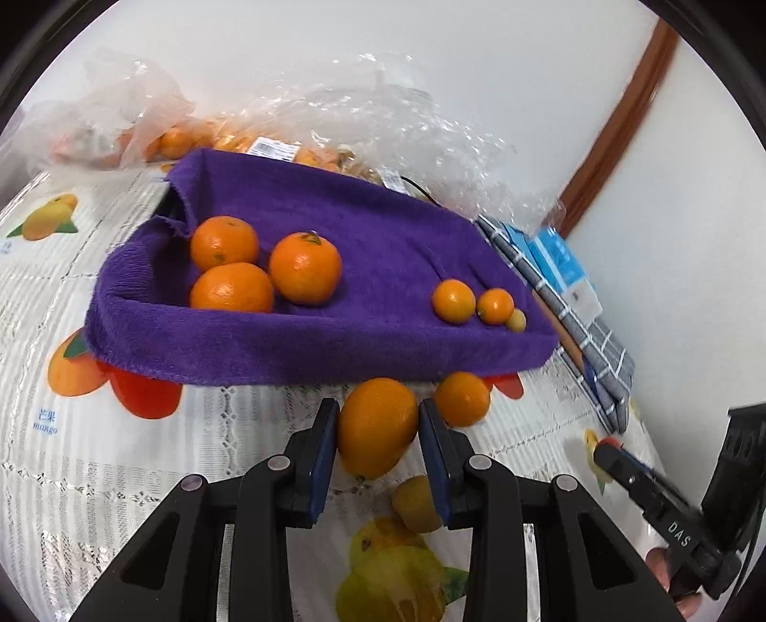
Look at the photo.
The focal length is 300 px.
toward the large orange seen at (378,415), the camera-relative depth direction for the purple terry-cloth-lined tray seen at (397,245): closer
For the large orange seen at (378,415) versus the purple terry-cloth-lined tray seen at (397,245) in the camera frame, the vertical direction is down.
